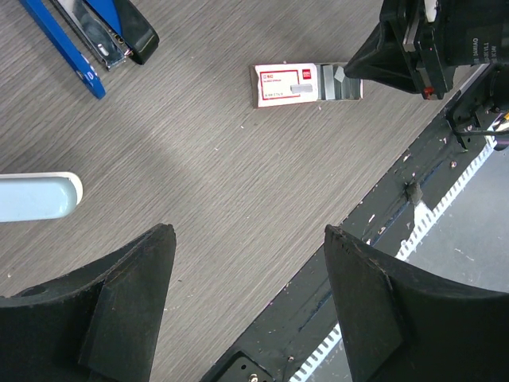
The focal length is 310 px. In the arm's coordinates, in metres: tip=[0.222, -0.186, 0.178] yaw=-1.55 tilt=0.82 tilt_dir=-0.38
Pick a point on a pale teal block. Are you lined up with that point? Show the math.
Pale teal block: pixel (36, 197)
Spot straight below the gripper: (182, 189)
Offset right in the image: about -0.109 m
Offset up in the image: about 0.006 m (measured in the arm's xy plane; from this camera angle, the point appears below the landing spot)
Image right, in the arm's axes = (cos(yaw), sin(yaw)) = (cos(-1.55), sin(-1.55)) = (0.021, -1.000)
Image up, in the arm's axes = (-sin(yaw), cos(yaw)) = (1.000, 0.021)
Move = offset right * image right + offset up * image up = -0.109 * (0.021, -1.000) + 0.006 * (1.000, 0.021) = (0.004, 0.109) m
New position = tip + move = (0.222, -0.186) + (0.004, 0.109) = (0.226, -0.077) m
Distance to move = sqrt(0.004^2 + 0.109^2) = 0.109 m
Lined up (within 0.02 m)? 0.109 >= 0.02, so no
